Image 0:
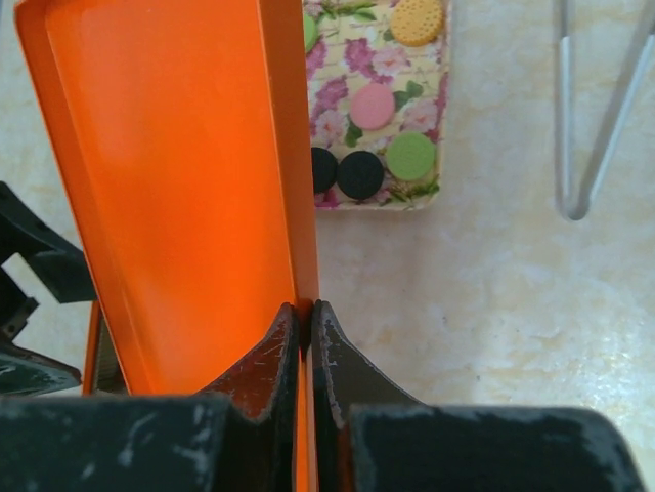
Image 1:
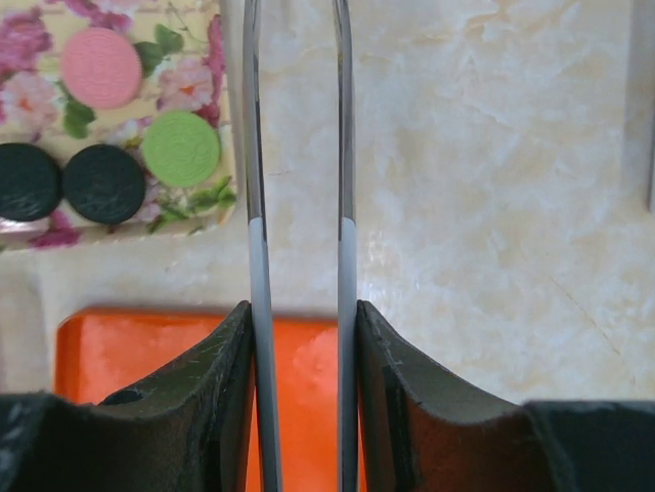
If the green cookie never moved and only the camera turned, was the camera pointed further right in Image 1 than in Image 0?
yes
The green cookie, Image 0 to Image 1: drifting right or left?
left
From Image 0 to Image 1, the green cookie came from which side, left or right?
right
